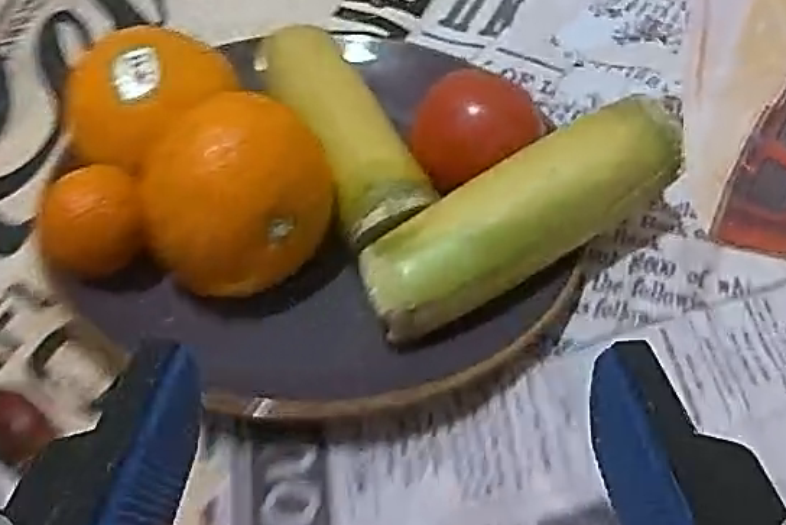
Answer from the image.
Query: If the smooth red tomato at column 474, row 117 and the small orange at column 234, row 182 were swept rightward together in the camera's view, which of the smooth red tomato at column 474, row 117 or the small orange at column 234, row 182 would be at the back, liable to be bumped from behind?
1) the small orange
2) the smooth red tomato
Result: 1
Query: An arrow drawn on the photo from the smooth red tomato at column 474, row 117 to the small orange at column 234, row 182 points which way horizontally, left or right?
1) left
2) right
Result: 1
